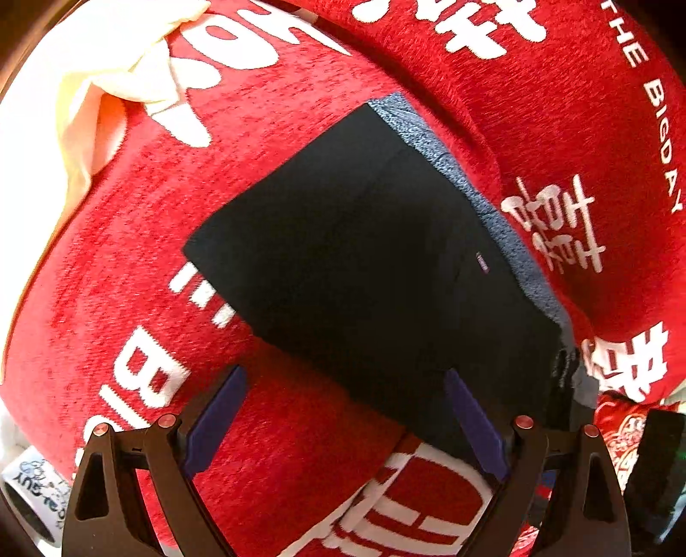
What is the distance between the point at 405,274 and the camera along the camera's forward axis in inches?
5.86

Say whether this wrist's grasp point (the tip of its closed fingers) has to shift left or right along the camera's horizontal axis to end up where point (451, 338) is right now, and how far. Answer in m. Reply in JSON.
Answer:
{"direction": "right", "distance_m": 0.071}

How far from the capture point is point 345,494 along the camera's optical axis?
0.14 m

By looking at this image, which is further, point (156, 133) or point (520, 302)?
point (520, 302)

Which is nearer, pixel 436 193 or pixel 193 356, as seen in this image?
pixel 193 356

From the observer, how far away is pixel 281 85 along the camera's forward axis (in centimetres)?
15.2

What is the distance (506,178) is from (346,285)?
0.28 meters

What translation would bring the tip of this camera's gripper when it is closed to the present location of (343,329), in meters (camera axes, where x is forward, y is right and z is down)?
(0.004, 0.000, -0.015)

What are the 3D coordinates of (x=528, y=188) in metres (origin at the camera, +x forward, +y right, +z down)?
(0.263, 0.239, -0.132)

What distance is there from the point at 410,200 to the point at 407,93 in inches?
6.77

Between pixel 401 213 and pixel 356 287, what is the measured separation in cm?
5.3

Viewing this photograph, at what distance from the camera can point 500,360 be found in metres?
0.19

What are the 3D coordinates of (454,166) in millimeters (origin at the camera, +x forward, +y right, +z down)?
(163, 79, -89)

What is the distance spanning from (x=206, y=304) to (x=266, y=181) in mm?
67

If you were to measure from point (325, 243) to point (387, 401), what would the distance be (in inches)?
3.81

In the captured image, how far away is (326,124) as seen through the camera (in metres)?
0.17

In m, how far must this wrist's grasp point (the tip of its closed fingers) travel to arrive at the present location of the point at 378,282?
0.04

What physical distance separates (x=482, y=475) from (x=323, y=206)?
0.27 m

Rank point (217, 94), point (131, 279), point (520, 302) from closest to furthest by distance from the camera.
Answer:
point (131, 279), point (217, 94), point (520, 302)

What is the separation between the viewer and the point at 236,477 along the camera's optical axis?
109 millimetres

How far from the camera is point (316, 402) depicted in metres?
0.14

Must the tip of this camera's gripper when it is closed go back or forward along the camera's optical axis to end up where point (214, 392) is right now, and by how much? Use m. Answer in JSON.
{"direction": "back", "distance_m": 0.048}

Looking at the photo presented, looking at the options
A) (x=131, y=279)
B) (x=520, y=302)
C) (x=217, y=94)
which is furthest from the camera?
(x=520, y=302)

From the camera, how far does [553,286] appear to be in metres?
0.31

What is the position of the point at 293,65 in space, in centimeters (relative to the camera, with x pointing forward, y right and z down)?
(16.2, -4.3, -19.2)

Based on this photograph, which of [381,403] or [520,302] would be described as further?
[520,302]

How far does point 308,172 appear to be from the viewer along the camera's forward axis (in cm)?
12.9
